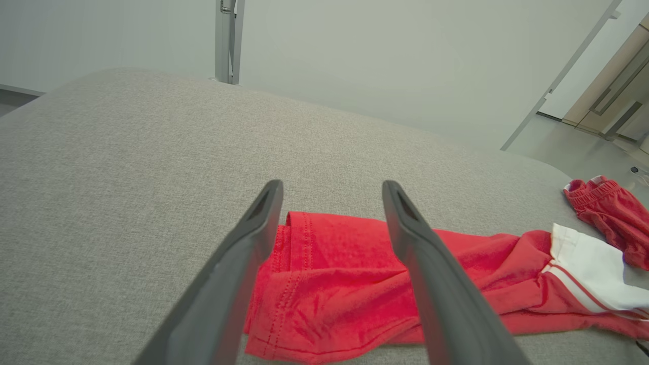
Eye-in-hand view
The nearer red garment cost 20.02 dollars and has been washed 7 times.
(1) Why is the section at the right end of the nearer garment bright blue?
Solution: That section isn't blue; it's white with a red stripe.
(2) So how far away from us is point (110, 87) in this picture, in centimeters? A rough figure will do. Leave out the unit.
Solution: 32
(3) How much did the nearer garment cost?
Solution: 20.02 dollars
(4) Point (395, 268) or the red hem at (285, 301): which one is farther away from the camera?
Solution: point (395, 268)
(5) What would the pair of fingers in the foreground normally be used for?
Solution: Gripping and picking things up
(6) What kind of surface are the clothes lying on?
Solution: A grey, fabric-like surface
